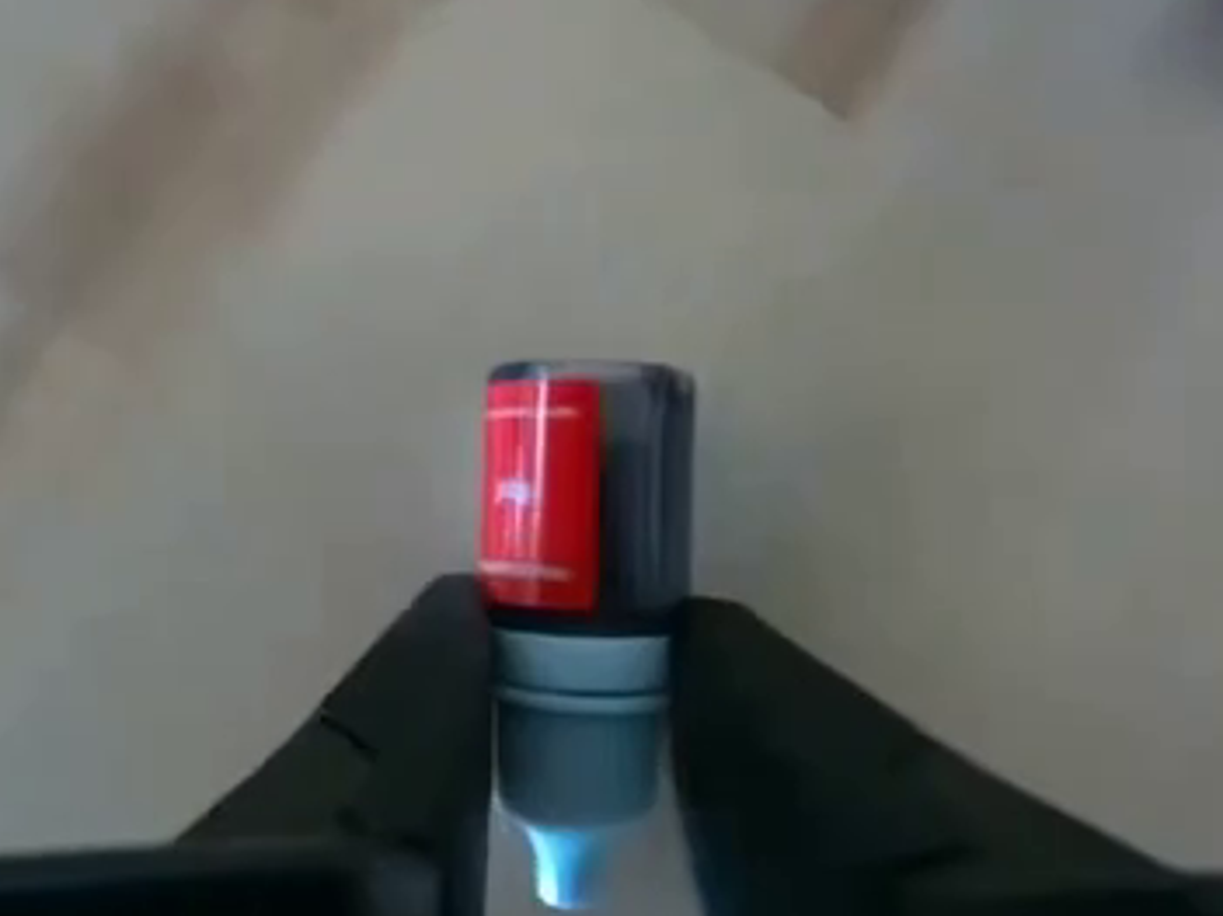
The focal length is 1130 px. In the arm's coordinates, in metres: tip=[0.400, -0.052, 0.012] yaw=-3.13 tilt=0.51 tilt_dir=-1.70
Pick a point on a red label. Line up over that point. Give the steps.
Red label: pixel (587, 492)
Going straight down, the gripper lands at: (601, 643)
Offset right in the image ≈ -0.005 m
Offset up in the image ≈ 0.013 m
Image right, in the arm's axes = (cos(yaw), sin(yaw)) = (cos(-3.13), sin(-3.13)) = (-1.000, -0.012)
Image up, in the arm's axes = (-sin(yaw), cos(yaw)) = (0.012, -1.000)
Move = offset right · image right + offset up · image up = -0.005 · (-1.000, -0.012) + 0.013 · (0.012, -1.000) = (0.005, -0.013) m
Target = tip + move = (0.400, -0.052) + (0.005, -0.013) = (0.405, -0.065) m
Distance to move = √(0.005² + (-0.013)²) = 0.014 m
Lined up before moving (within 0.02 m)? 0.014 < 0.02, so yes
